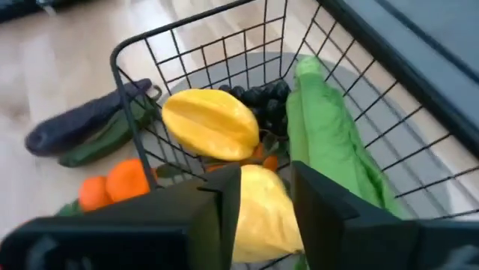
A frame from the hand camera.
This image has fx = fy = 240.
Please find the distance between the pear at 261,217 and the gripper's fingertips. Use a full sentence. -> The distance separating the pear at 261,217 from the fingertips is 6.3 centimetres.
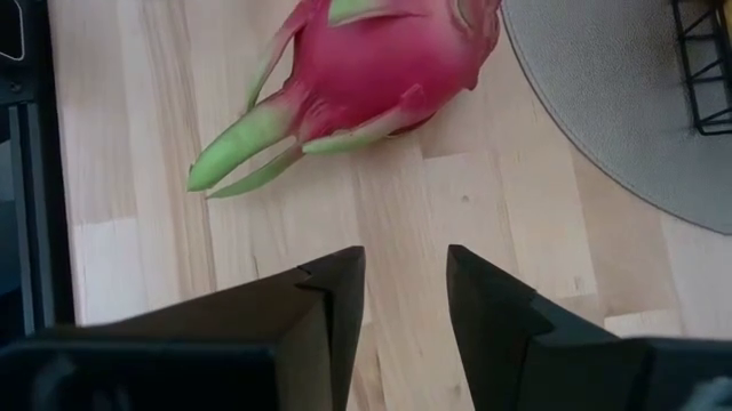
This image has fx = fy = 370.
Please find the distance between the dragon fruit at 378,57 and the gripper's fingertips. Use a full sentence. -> The distance separating the dragon fruit at 378,57 from the fingertips is 9.4 centimetres.
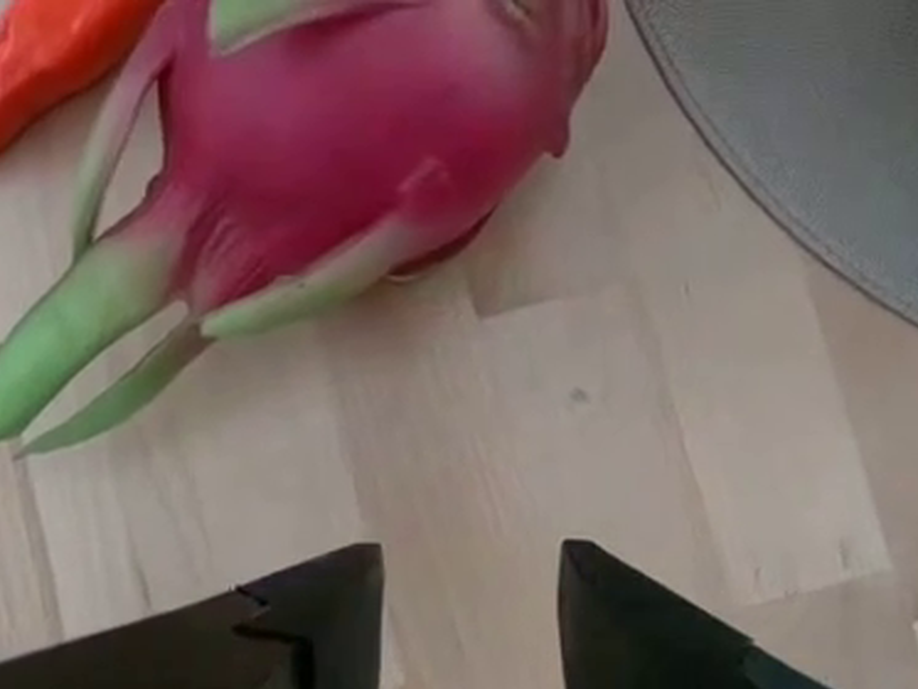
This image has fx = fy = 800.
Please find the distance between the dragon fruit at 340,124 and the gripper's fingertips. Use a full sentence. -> The distance separating the dragon fruit at 340,124 from the fingertips is 9.4 centimetres.
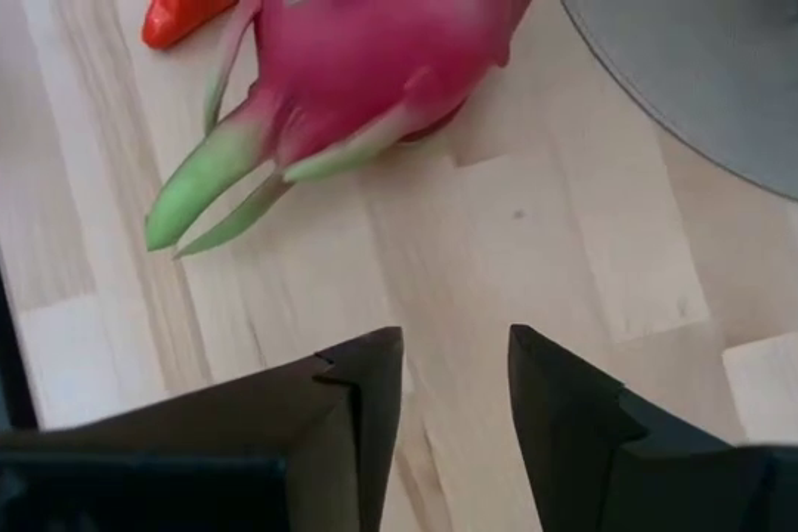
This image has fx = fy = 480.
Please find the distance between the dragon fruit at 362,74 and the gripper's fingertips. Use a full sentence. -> The distance separating the dragon fruit at 362,74 from the fingertips is 9.4 centimetres.
